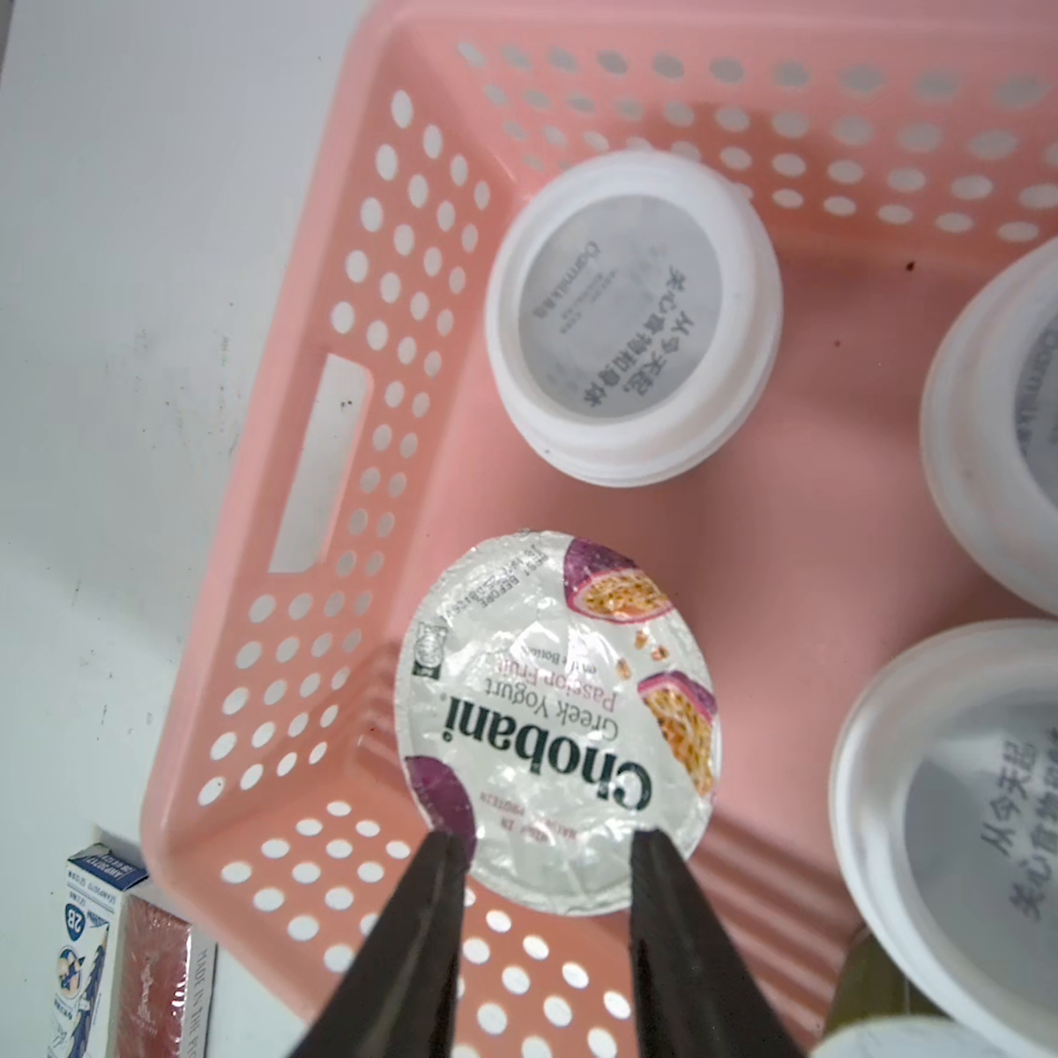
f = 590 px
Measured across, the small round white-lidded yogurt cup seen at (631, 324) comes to 7.0 centimetres.
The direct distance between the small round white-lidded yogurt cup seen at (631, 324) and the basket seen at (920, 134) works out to 8.4 centimetres.
